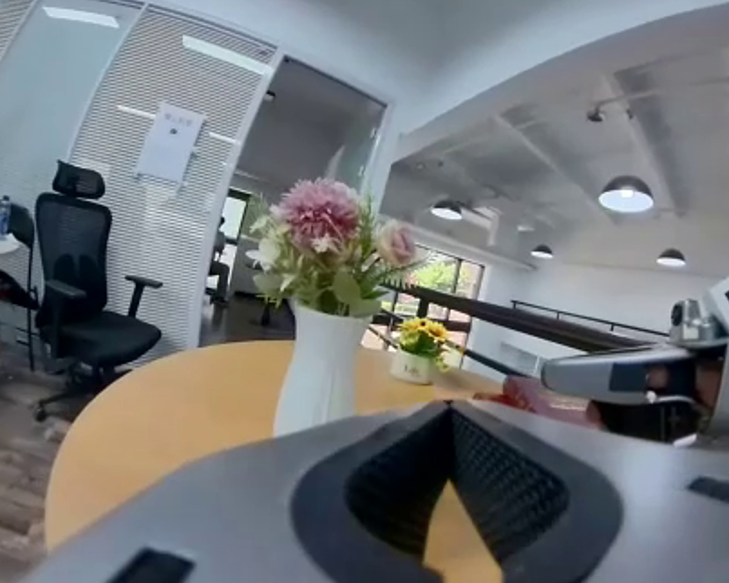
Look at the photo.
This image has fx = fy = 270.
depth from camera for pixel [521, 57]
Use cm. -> roughly 94.6 centimetres
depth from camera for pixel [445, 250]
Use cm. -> roughly 528.7 centimetres
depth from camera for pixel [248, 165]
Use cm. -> roughly 391.7 centimetres
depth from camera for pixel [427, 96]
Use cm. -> roughly 181.2 centimetres
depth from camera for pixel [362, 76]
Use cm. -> roughly 175.0 centimetres
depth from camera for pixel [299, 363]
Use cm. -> roughly 26.4 centimetres
